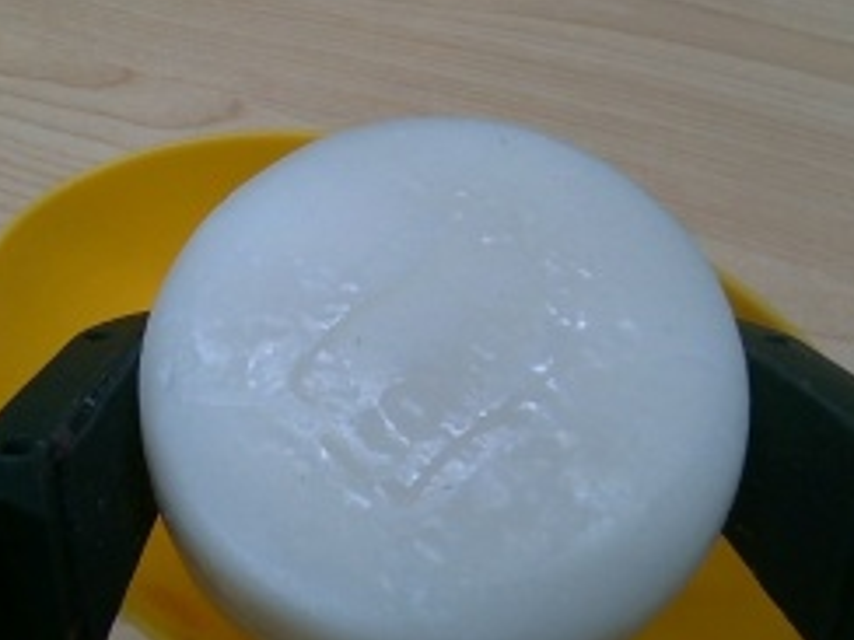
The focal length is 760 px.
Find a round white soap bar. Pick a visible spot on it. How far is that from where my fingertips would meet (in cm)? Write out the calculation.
Where the fingertips would meet: at (423, 379), depth ≈ 11.2 cm
Round white soap bar: at (442, 361), depth ≈ 7.5 cm
Forward = object depth − fingertip depth = 7.5 − 11.2 = -3.7 cm
Right of the fingertips ≈ -0.1 cm
Down from the fingertips ≈ -0.4 cm
Distance = √(forward² + right² + down²) = √((-3.7)² + (-0.1)² + (-0.4)²) = 3.7 cm
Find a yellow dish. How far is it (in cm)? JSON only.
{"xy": [47, 274], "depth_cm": 11.8}
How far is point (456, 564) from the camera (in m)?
0.068
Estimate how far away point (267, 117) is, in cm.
19.1
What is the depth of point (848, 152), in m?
0.173
